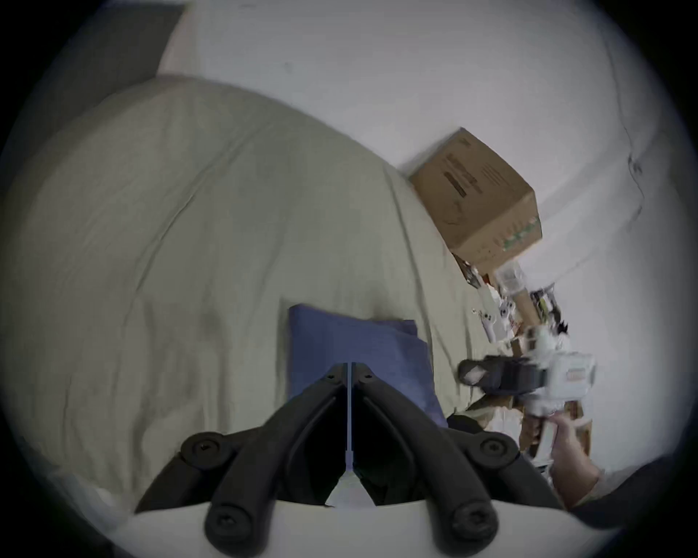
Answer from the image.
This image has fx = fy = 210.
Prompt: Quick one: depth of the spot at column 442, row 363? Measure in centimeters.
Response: 38.8 cm

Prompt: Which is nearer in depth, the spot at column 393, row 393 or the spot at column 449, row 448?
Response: The spot at column 449, row 448

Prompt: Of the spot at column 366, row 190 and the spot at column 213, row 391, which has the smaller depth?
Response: The spot at column 213, row 391

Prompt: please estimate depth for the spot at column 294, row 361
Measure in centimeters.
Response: 21.1 cm

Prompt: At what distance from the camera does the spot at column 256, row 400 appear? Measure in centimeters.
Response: 16.9 cm

